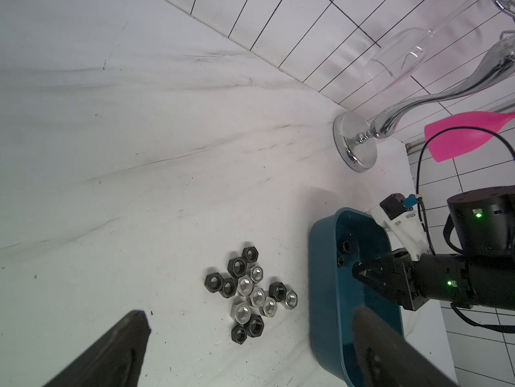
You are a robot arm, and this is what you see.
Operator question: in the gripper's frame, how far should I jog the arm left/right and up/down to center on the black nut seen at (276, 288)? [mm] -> The in-plane displacement from the gripper axis to the black nut seen at (276, 288) amounts to 53 mm to the right and 172 mm down.
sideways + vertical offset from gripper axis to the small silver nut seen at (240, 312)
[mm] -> You'd move 1 mm to the left and 177 mm down.
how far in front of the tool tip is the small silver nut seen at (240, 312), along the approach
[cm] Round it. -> About 13 cm along the axis.
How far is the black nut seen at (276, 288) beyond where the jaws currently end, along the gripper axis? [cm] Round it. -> 16 cm in the pointing direction.
